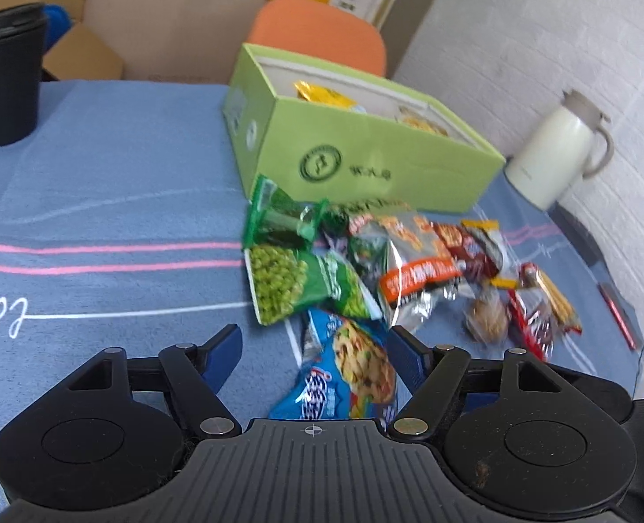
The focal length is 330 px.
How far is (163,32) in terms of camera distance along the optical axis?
529 millimetres

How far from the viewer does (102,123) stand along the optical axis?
0.246 meters

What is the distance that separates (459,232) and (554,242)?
1.120ft

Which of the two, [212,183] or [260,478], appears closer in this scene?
[260,478]

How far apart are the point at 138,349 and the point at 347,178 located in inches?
8.12

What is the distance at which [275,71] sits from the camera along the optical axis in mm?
315

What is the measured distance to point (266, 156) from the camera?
0.226m

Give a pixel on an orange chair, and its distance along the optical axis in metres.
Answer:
(320, 30), 0.594 metres

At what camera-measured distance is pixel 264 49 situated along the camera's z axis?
0.292m

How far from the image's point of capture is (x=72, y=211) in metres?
0.177

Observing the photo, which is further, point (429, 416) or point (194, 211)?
point (194, 211)

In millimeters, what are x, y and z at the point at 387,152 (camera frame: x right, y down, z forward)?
(56, -92, 263)

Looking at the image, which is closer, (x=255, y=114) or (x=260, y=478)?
(x=260, y=478)

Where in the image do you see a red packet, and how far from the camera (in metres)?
(539, 317), 0.248 metres

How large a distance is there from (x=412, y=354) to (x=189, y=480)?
0.092 m

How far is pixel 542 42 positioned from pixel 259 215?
87.3 centimetres

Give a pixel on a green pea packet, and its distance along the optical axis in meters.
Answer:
(302, 286), 0.180 meters

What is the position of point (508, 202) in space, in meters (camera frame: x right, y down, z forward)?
(0.327, -0.102, 0.501)

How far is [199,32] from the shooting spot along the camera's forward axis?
0.570 meters

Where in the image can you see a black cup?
(7,73)

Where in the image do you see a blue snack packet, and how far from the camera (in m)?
(346,374), 0.154 m

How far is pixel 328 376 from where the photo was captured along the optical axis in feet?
0.491

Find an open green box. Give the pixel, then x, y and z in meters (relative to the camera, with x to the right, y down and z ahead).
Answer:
(377, 161), at (0.047, -0.084, 0.268)
